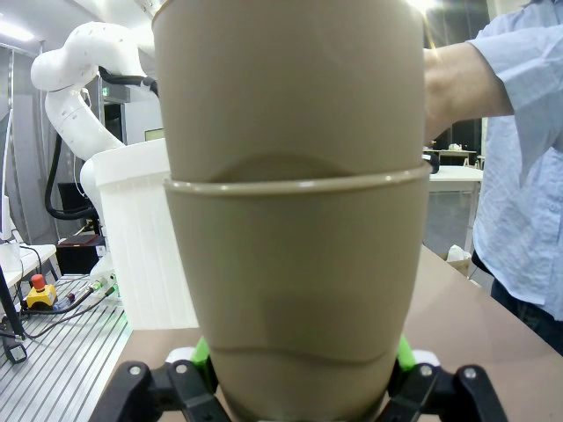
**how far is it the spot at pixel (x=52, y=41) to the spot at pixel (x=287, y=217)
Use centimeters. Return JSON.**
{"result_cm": 464.3}

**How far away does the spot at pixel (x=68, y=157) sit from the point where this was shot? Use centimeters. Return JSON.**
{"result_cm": 384.2}

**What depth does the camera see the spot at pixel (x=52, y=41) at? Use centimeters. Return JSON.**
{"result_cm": 280.1}

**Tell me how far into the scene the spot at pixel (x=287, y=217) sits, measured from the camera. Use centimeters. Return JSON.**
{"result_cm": 7.0}

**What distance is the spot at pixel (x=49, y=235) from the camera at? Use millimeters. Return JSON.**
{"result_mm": 3545}

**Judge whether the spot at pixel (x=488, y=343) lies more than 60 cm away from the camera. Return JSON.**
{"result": false}

